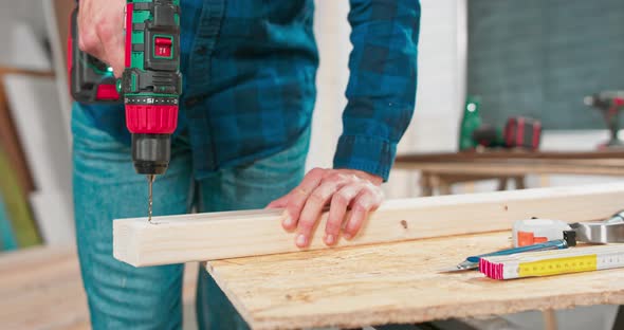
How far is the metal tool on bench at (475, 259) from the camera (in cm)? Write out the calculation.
Edge pixels: (451, 270), (576, 236)
Physical size ≈ 15.0 cm
Size in pixels = √((576 − 451)² + (270 − 236)²) = 130 px
Focal length ≈ 560 px
Distance = focal length × physical size / size in pixels = 560 × 15.0 / 130 = 64.6 cm
